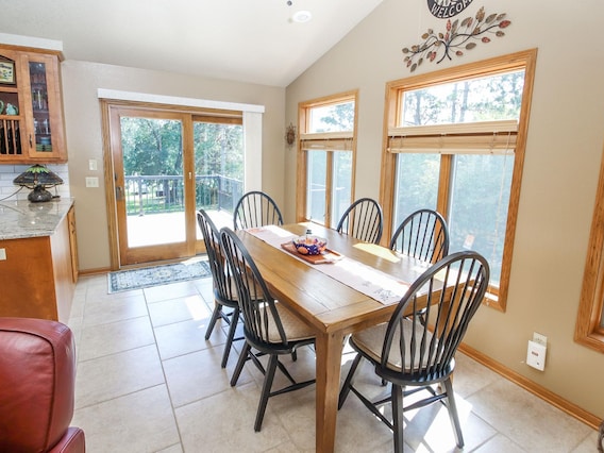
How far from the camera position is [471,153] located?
2443 mm

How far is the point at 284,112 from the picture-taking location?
479 centimetres

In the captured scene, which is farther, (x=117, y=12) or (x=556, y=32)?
(x=117, y=12)

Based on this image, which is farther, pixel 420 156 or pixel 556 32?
pixel 420 156

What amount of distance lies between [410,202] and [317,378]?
1973mm

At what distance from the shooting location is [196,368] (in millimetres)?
2368

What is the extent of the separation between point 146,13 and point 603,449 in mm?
3853

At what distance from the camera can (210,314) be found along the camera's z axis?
3.15 metres

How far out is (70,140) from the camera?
367 cm

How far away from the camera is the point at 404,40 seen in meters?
2.89

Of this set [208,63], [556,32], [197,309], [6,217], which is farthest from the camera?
[208,63]

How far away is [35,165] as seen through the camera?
3486mm

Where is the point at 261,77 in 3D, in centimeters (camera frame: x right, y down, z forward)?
(-50, -182, 436)

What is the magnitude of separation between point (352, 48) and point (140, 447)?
3546 millimetres

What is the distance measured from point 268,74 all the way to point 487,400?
393cm

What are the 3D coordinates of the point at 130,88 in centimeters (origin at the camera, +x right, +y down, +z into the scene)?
(-184, -148, 384)

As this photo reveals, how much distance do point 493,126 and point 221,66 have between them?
2.97 m

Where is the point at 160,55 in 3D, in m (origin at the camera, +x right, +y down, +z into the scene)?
(-1.45, -1.74, 3.65)

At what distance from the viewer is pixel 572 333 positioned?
1987 millimetres

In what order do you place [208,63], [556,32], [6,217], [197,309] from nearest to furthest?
1. [556,32]
2. [6,217]
3. [197,309]
4. [208,63]

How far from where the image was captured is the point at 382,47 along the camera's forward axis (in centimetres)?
312

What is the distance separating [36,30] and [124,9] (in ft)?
2.76
